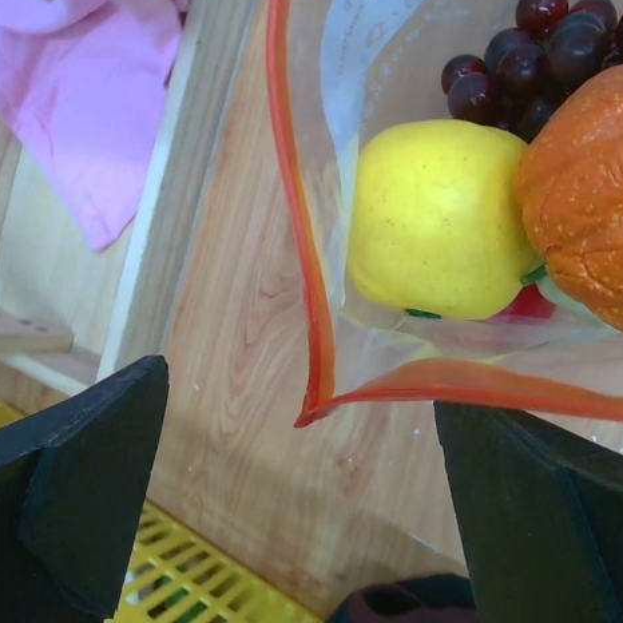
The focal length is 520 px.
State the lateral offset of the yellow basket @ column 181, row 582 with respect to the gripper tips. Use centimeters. 7.5 cm to the left
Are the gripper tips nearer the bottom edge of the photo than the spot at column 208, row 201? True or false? true
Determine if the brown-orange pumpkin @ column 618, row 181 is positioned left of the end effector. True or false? false
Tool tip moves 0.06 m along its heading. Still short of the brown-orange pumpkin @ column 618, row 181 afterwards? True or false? false
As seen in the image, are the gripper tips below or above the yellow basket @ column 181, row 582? above
